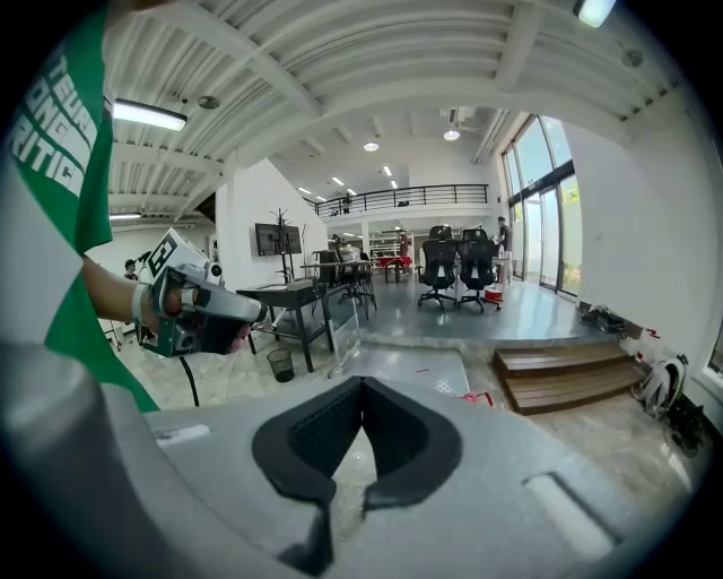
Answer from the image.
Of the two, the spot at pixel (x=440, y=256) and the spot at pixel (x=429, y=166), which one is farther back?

spot at pixel (x=429, y=166)

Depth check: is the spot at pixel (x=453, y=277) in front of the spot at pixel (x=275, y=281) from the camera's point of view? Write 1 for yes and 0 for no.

1

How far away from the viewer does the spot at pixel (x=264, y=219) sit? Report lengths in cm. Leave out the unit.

328

